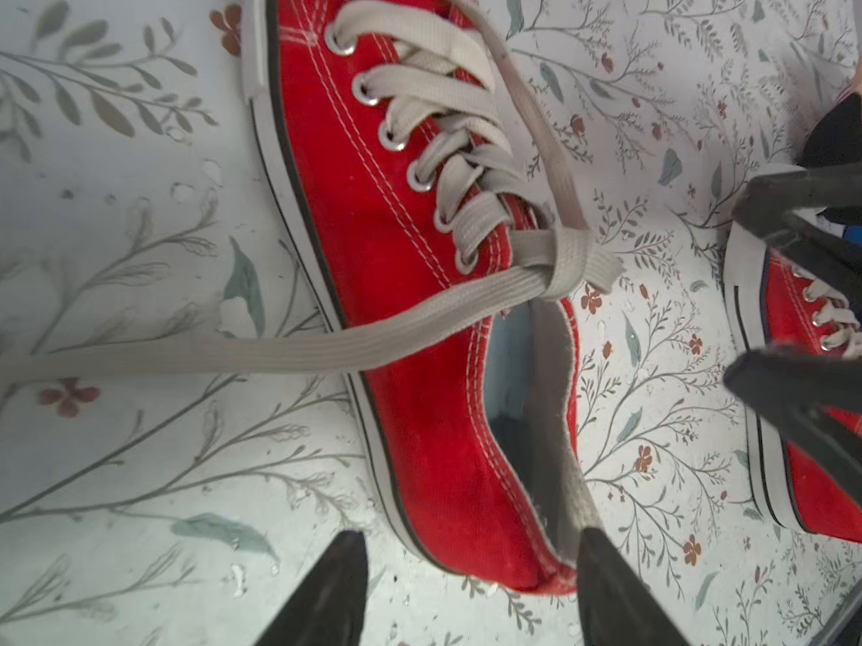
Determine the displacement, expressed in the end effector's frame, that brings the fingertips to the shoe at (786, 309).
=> right: 217 millimeters, down: 55 millimeters, forward: 211 millimeters
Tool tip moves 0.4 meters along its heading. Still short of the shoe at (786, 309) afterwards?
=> no
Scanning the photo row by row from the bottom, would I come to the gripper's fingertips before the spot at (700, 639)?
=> no
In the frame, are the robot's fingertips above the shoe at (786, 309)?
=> no
